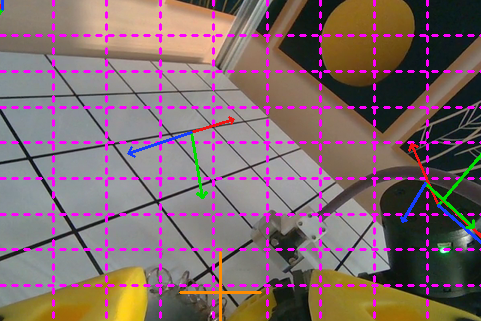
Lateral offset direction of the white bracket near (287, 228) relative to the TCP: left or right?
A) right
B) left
A
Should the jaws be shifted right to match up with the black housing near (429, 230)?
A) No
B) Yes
B
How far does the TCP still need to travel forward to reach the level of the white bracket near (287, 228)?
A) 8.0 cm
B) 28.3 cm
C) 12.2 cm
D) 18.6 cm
C
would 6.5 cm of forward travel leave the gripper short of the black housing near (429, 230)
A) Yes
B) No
A
